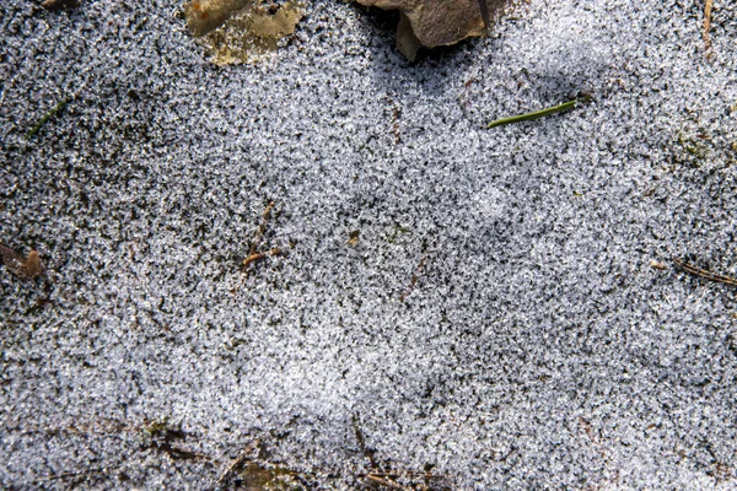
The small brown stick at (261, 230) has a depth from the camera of 17.7 cm.
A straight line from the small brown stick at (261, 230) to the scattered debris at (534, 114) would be 7.8 cm long.
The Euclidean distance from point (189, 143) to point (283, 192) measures 2.8 cm.
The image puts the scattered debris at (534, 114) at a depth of 17.5 cm.
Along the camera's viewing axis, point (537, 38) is 17.4 cm out.
